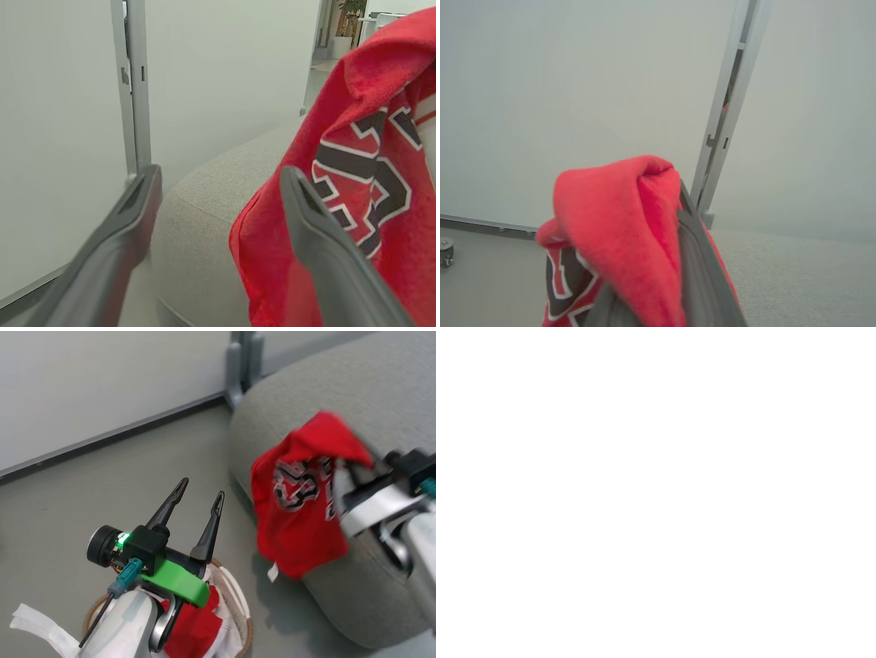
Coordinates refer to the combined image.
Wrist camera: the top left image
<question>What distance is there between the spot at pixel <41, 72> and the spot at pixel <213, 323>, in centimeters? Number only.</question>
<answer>52.8</answer>
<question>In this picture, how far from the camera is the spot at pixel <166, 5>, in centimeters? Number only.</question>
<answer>66.2</answer>
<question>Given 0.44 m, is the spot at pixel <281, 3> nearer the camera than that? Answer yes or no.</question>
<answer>no</answer>
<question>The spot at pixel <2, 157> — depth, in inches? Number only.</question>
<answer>21.0</answer>
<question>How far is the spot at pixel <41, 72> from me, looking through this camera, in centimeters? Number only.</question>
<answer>53.2</answer>
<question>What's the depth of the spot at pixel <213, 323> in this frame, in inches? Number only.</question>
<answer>19.6</answer>
